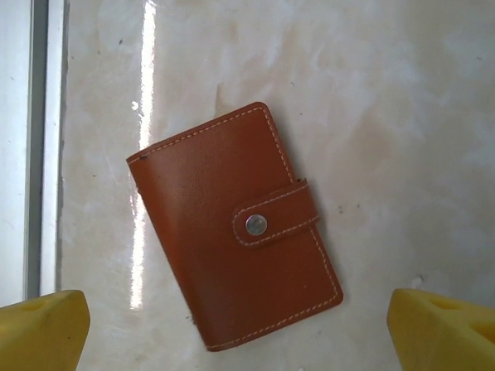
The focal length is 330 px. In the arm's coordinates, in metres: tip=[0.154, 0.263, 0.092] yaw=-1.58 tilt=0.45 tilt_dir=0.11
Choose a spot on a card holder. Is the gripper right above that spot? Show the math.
Card holder: pixel (233, 229)
Going straight down, the gripper lands at: (245, 257)
Gap right in the image ≈ -0.005 m
Gap up in the image ≈ 0.013 m
Image right, in the arm's axes = (cos(yaw), sin(yaw)) = (cos(-1.58), sin(-1.58)) = (-0.009, -1.000)
Image up, in the arm's axes = (-sin(yaw), cos(yaw)) = (1.000, -0.009)
Move = gap right * image right + gap up * image up = -0.005 * (-0.009, -1.000) + 0.013 * (1.000, -0.009) = (0.013, 0.005) m
Target = tip + move = (0.154, 0.263) + (0.013, 0.005) = (0.167, 0.268) m
Length of the move = sqrt(0.013^2 + 0.005^2) = 0.014 m
Lined up (within 0.02 m)? 0.014 < 0.02, so yes
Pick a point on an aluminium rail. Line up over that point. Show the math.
Aluminium rail: pixel (13, 146)
Going straight down, the gripper lands at: (245, 257)
Gap right in the image ≈ -0.122 m
Gap up in the image ≈ 0.055 m
Image right, in the arm's axes = (cos(yaw), sin(yaw)) = (cos(-1.58), sin(-1.58)) = (-0.009, -1.000)
Image up, in the arm's axes = (-sin(yaw), cos(yaw)) = (1.000, -0.009)
Move = gap right * image right + gap up * image up = -0.122 * (-0.009, -1.000) + 0.055 * (1.000, -0.009) = (0.056, 0.122) m
Target = tip + move = (0.154, 0.263) + (0.056, 0.122) = (0.210, 0.385) m
Length of the move = sqrt(0.056^2 + 0.122^2) = 0.134 m
Lined up before moving (within 0.02 m)? 0.134 >= 0.02, so no
